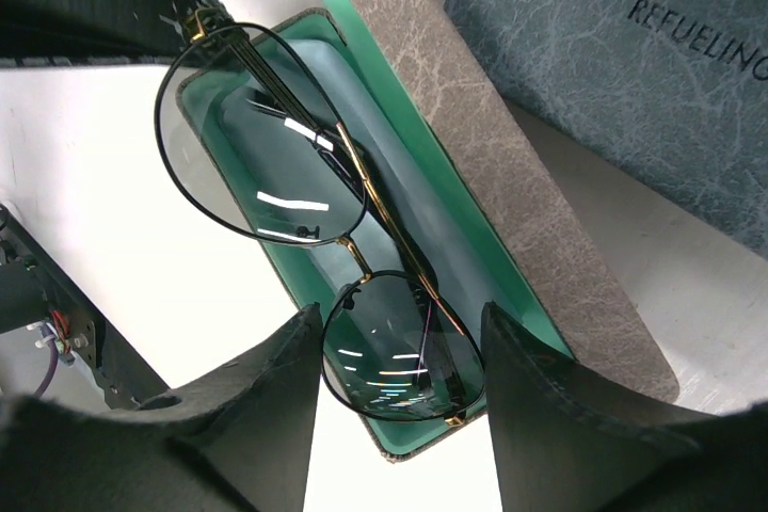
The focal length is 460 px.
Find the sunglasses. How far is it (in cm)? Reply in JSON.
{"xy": [265, 149], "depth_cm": 13.0}
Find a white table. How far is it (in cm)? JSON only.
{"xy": [94, 192], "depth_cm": 33.8}
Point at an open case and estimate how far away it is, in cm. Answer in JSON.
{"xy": [510, 203], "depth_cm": 11.5}
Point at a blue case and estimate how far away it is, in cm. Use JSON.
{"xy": [702, 117], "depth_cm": 9.7}
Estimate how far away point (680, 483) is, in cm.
4.7
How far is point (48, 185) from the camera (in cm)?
38.1
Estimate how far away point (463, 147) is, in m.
0.12
